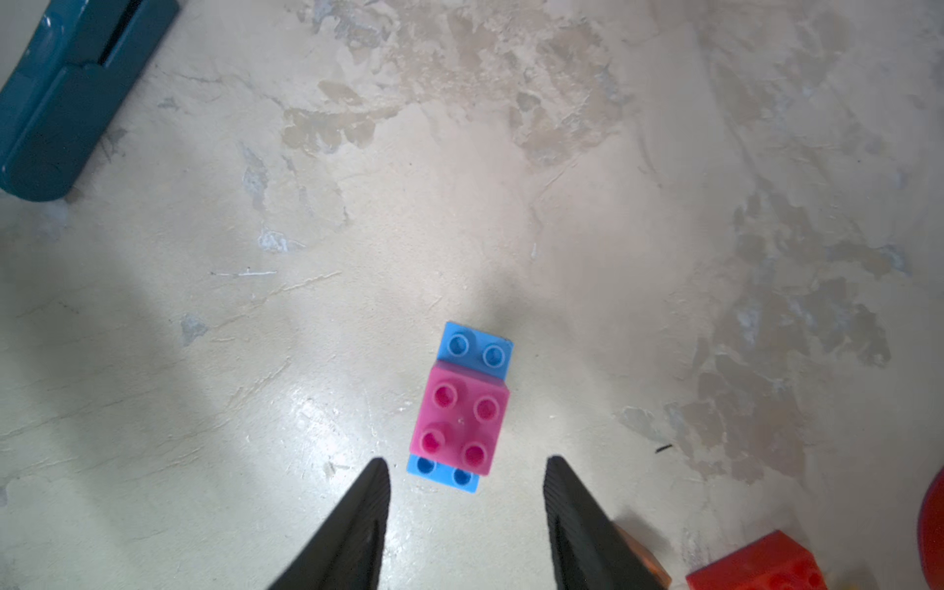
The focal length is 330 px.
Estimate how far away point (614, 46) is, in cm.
21.8
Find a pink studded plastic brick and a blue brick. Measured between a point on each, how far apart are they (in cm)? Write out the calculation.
Pink studded plastic brick: pixel (457, 431), depth ~ 12.7 cm
Blue brick: pixel (473, 349), depth ~ 14.6 cm
Difference in the image plane ~ 2.7 cm
Depth difference = 14.6 - 12.7 = 1.9 cm
Straight-line distance = sqrt(difference in the image plane**2 + depth difference**2) = sqrt(2.7**2 + 1.9**2) = 3.3 cm
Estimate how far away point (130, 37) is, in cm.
19.6
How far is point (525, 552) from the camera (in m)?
0.201
